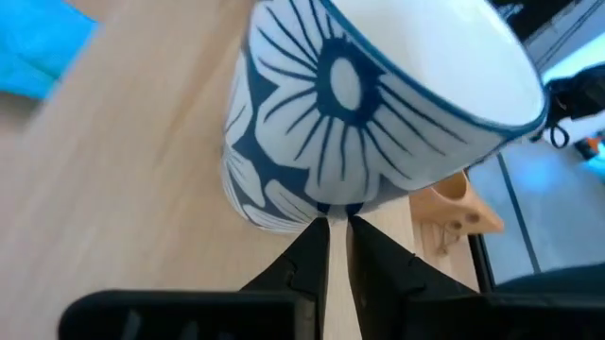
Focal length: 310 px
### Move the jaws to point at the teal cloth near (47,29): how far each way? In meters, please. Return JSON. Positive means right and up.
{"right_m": -0.227, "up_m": 0.082}

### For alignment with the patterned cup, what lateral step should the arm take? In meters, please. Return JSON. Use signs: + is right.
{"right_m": 0.007}

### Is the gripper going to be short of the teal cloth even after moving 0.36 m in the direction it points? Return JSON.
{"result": false}

